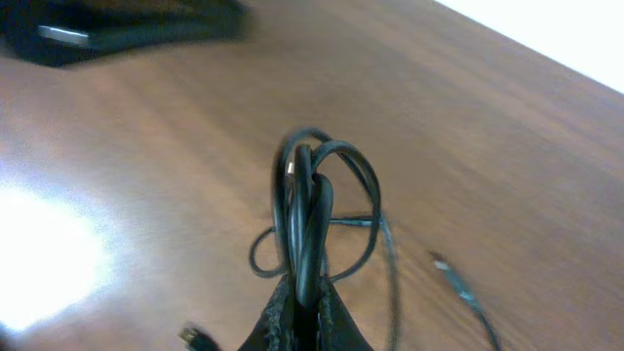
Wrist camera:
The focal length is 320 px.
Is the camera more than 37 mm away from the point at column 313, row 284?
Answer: Yes.
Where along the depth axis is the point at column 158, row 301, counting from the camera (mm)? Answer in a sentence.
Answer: The image puts the point at column 158, row 301 at a depth of 316 mm.
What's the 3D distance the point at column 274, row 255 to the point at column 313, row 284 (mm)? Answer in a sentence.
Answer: Measured in 3D, the distance from the point at column 274, row 255 to the point at column 313, row 284 is 265 mm.
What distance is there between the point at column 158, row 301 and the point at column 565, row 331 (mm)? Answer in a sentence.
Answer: The actual distance between the point at column 158, row 301 and the point at column 565, row 331 is close to 400 mm.
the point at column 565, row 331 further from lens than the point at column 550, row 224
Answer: No.
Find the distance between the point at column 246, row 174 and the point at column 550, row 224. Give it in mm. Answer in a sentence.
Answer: The 3D distance between the point at column 246, row 174 and the point at column 550, row 224 comes to 354 mm.
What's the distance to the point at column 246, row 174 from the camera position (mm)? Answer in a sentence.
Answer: The estimated depth of the point at column 246, row 174 from the camera is 383 mm.
